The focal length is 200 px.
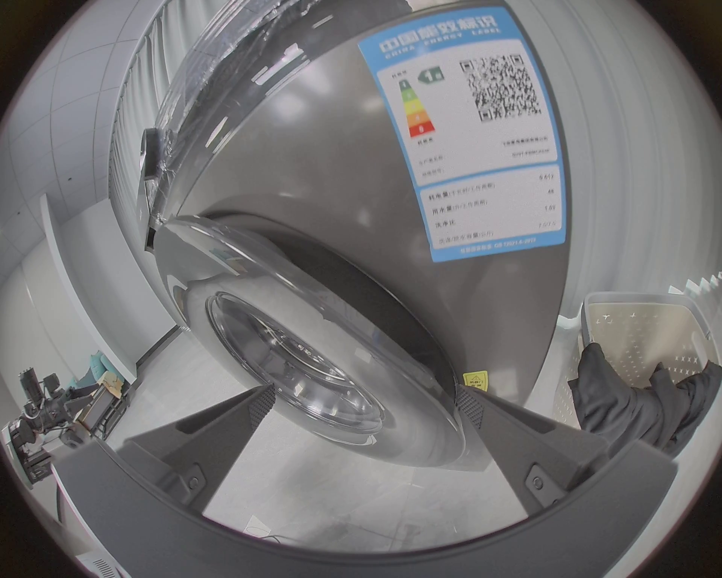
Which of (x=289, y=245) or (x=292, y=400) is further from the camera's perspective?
(x=292, y=400)

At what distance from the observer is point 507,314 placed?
0.10 m

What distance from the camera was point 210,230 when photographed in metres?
0.09

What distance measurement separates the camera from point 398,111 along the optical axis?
63 mm

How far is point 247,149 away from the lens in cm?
9.4

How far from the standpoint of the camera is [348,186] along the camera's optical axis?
0.09 m

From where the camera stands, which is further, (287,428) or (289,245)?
(287,428)

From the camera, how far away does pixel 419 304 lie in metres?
0.12

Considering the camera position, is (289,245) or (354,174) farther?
(289,245)

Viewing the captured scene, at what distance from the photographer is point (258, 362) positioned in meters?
0.36

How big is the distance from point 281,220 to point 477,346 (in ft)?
0.50

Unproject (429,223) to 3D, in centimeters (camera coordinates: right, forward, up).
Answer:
(3.2, 8.7, 3.1)

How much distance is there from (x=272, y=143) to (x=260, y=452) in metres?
0.96

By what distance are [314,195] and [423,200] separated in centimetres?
5.7

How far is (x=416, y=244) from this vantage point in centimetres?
9.5

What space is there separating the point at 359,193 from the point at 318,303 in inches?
2.23

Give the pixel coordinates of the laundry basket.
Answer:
[647,330]

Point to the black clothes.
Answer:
[633,406]

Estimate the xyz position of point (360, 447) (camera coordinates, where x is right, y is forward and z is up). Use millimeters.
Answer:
(-1, 281, -274)
